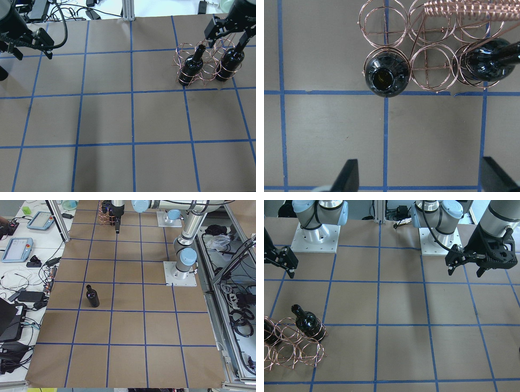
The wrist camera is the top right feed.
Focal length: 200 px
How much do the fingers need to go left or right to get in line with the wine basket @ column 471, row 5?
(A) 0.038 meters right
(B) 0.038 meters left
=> A
